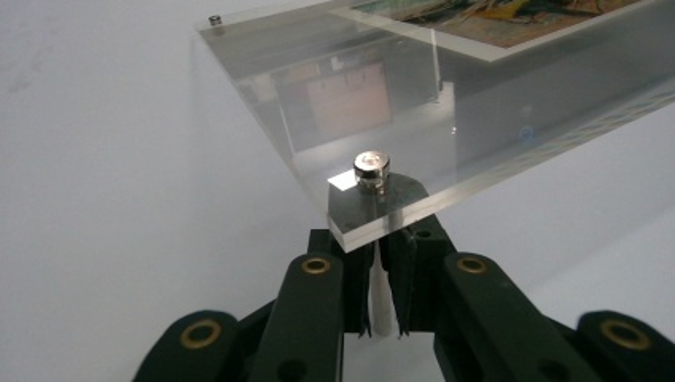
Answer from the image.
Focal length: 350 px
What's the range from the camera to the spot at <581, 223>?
14.3 cm
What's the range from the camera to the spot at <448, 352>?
7.0 cm
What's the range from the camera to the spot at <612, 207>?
14.7 cm
